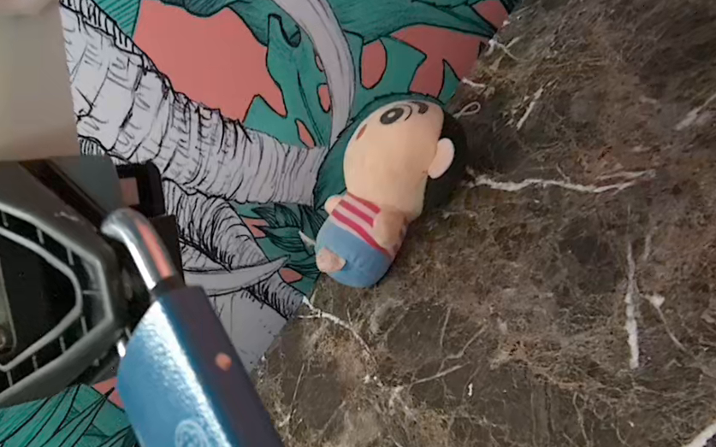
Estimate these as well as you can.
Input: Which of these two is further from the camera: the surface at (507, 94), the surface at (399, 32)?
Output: The surface at (399, 32)
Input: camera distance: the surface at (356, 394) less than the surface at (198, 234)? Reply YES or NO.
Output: YES
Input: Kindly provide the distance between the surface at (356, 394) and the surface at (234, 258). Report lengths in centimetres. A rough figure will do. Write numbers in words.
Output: Twenty-six centimetres
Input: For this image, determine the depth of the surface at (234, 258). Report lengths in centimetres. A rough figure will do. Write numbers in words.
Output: Seventy centimetres
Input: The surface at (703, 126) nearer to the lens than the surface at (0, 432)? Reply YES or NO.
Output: YES
